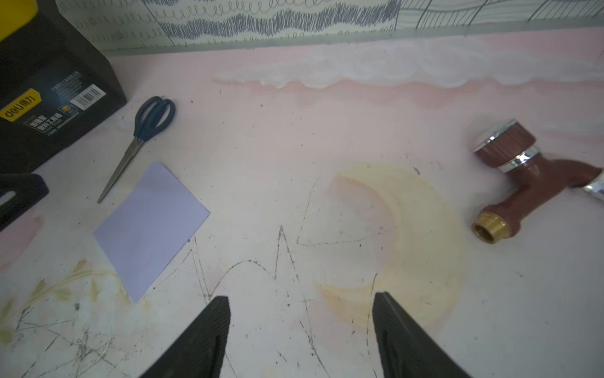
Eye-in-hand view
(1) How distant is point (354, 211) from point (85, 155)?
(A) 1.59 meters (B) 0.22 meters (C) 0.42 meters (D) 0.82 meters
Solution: (C) 0.42 meters
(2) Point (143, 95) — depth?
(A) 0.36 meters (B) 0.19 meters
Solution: (A) 0.36 meters
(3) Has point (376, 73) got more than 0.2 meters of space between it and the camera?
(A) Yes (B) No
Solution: (A) Yes
